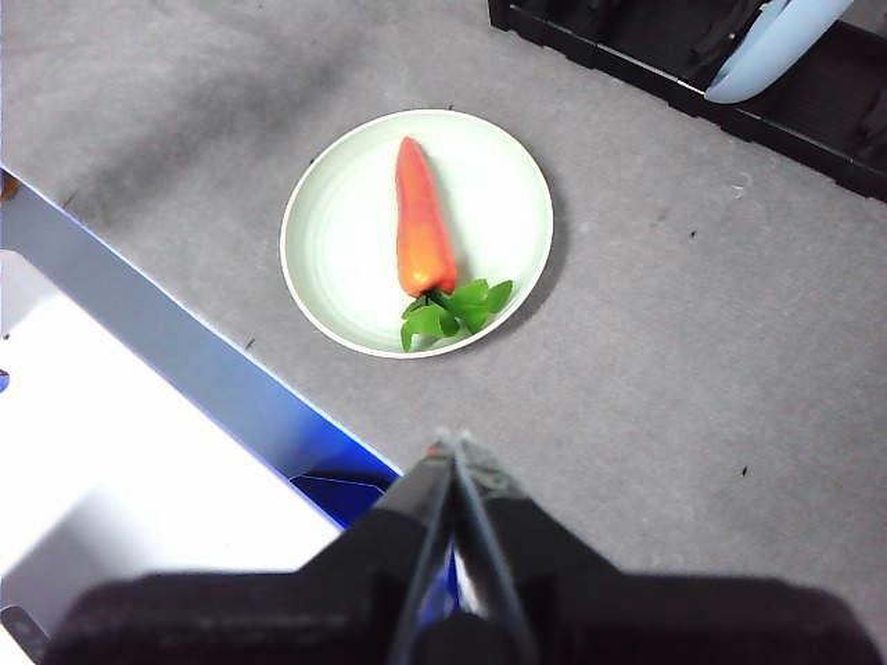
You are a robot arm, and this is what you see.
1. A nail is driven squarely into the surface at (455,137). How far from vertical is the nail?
45°.
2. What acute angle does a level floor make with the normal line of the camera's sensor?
69°.
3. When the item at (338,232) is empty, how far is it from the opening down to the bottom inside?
2.4 centimeters.
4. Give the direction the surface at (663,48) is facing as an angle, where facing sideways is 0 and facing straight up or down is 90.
87°.
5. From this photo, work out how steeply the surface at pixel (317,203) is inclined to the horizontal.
37°.
